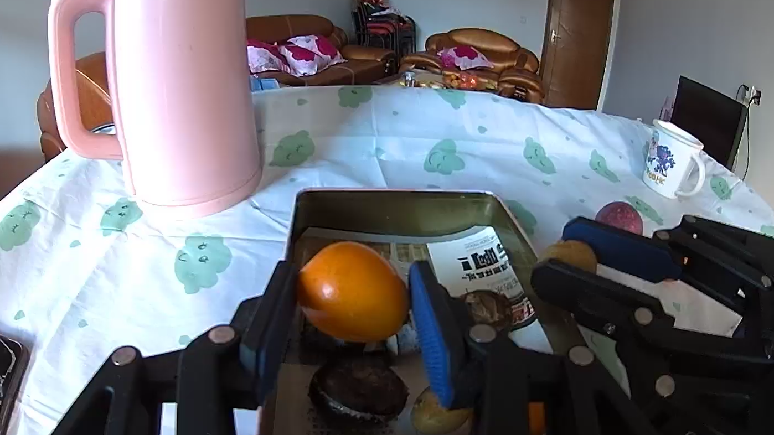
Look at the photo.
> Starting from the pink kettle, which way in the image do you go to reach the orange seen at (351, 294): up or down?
down
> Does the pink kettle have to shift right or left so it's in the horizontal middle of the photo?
right
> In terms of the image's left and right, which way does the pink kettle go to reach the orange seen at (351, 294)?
right
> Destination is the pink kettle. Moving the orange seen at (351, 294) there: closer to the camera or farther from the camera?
farther
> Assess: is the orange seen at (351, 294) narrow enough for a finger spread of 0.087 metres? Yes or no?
yes
